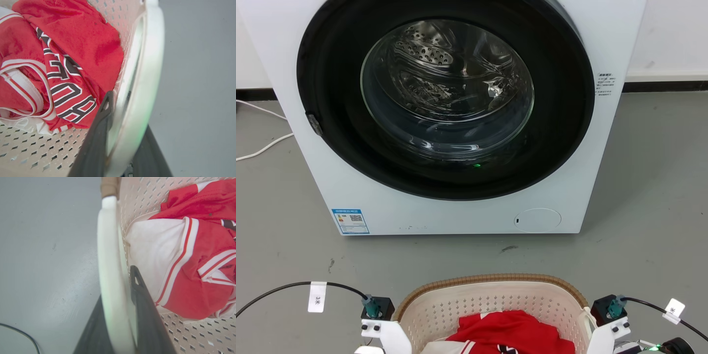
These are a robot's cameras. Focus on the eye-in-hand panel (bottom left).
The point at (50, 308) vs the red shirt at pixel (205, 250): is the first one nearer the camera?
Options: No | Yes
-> No
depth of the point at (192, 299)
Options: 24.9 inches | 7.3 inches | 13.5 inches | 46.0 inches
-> 7.3 inches
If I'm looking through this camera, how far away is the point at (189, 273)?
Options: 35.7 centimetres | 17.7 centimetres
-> 17.7 centimetres
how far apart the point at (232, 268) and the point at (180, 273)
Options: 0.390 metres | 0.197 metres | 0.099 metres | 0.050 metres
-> 0.099 metres
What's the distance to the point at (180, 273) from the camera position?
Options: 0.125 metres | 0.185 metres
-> 0.185 metres
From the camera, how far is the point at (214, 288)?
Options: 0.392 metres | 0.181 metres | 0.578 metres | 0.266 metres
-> 0.181 metres
